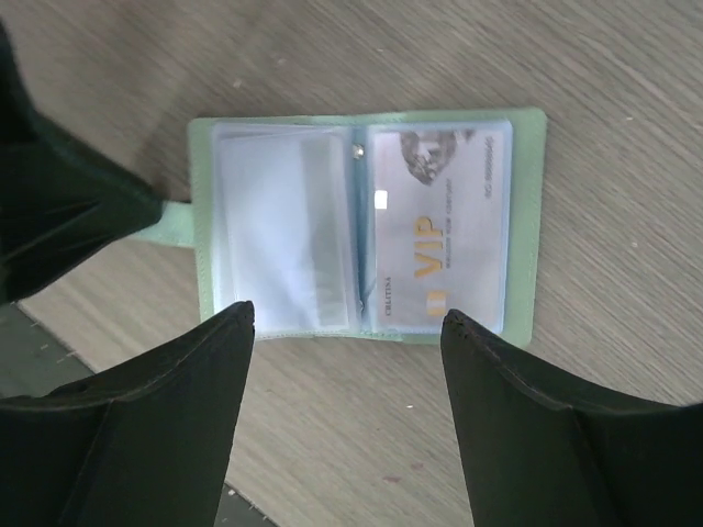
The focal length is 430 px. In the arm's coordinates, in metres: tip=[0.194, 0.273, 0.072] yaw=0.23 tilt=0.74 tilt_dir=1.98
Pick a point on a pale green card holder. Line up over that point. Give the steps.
Pale green card holder: pixel (528, 224)
Where the gripper would land: (365, 286)
Gap right in the picture ≈ 0.071 m
Gap up in the picture ≈ 0.028 m
Picture right, in the arm's axes = (cos(yaw), sin(yaw)) = (cos(0.23), sin(0.23)) = (0.974, 0.228)
Picture up, in the arm's axes = (-sin(yaw), cos(yaw)) = (-0.228, 0.974)
Move = gap right × picture right + gap up × picture up = 0.071 × (0.974, 0.228) + 0.028 × (-0.228, 0.974) = (0.063, 0.043) m
Goal = tip + move = (0.194, 0.273) + (0.063, 0.043) = (0.257, 0.316) m
Length of the move = √(0.063² + 0.043²) = 0.076 m
Lined up before the move (within 0.02 m)? 0.076 ≥ 0.02, so no
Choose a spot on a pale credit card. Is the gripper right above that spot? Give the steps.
Pale credit card: pixel (439, 231)
Where the gripper would land: (365, 286)
Gap right in the picture ≈ 0.033 m
Gap up in the picture ≈ 0.025 m
Picture right, in the arm's axes = (cos(yaw), sin(yaw)) = (cos(0.23), sin(0.23)) = (0.974, 0.228)
Picture up, in the arm's axes = (-sin(yaw), cos(yaw)) = (-0.228, 0.974)
Move = gap right × picture right + gap up × picture up = 0.033 × (0.974, 0.228) + 0.025 × (-0.228, 0.974) = (0.026, 0.032) m
Goal = tip + move = (0.194, 0.273) + (0.026, 0.032) = (0.220, 0.305) m
Length of the move = √(0.026² + 0.032²) = 0.041 m
Lined up (within 0.02 m)? 0.041 ≥ 0.02, so no
